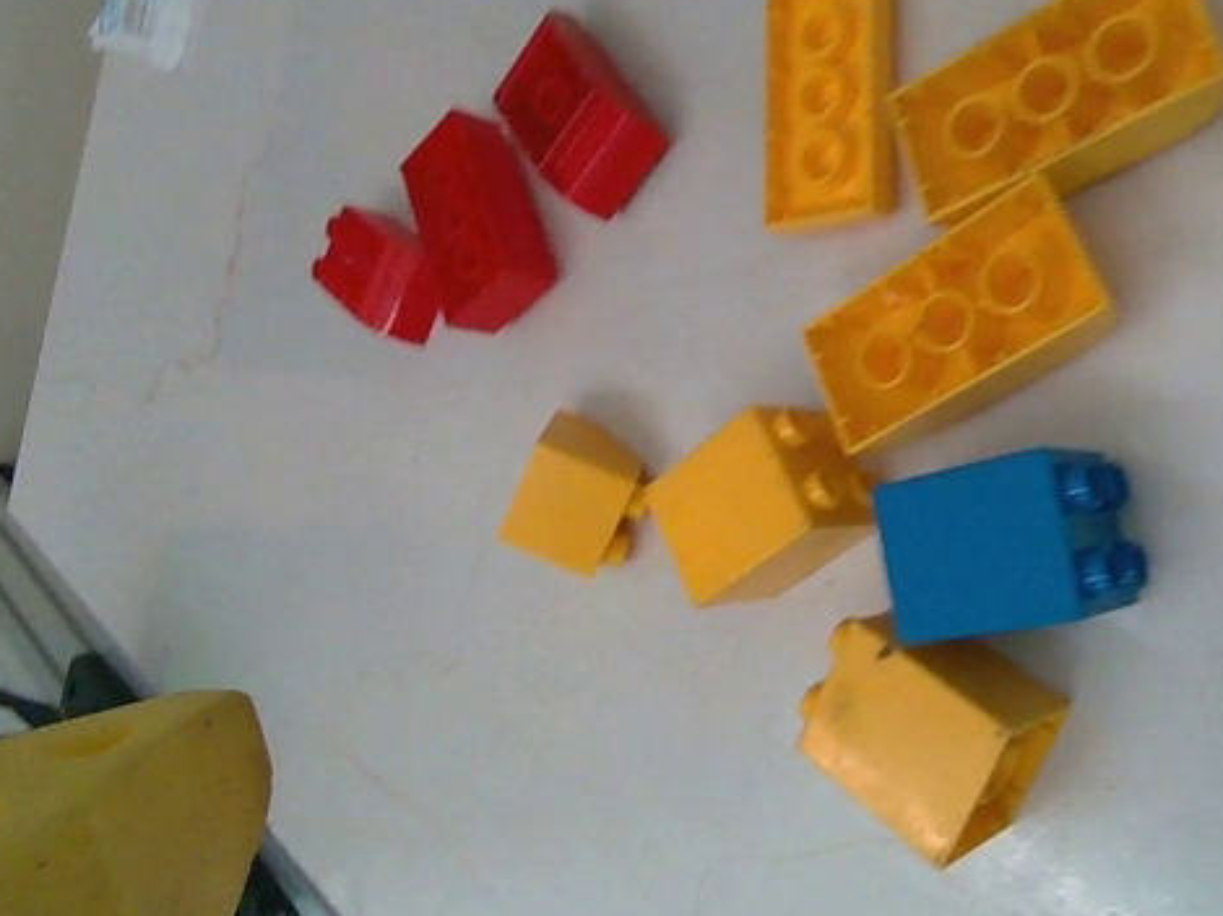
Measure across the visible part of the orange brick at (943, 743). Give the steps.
Real size ≈ 5.0 cm
Opposite edges: (827, 674), (1025, 793)
Apparent size = sqrt((1025 - 827)^2 + (793 - 674)^2) = 231 px
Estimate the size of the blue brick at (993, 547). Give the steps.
Real size ≈ 4.7 cm
Opposite edges: (885, 569), (1119, 522)
Apparent size = sqrt((1119 - 885)^2 + (569 - 522)^2) = 239 px
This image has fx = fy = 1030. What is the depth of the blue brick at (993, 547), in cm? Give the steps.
Distance = focal length * real size / apparent size = 1030 * 4.7 / 239 = 20.3 cm
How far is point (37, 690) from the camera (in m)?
0.54
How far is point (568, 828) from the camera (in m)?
0.29
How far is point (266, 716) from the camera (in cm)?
39.8
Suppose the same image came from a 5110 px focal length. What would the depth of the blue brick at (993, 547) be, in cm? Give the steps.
Distance = focal length * real size / apparent size = 5110 * 4.7 / 239 = 100.5 cm
